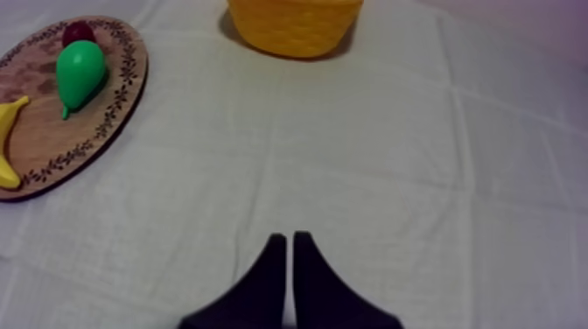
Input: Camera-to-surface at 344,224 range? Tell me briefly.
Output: 31 cm from the camera.
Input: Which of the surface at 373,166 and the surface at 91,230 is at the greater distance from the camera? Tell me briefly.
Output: Looks like the surface at 373,166.
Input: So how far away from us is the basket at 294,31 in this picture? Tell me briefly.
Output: It's about 37 cm away.
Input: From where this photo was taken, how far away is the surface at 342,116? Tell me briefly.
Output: The depth is 38 cm.
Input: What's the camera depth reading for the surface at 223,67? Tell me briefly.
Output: Roughly 40 cm from the viewpoint.
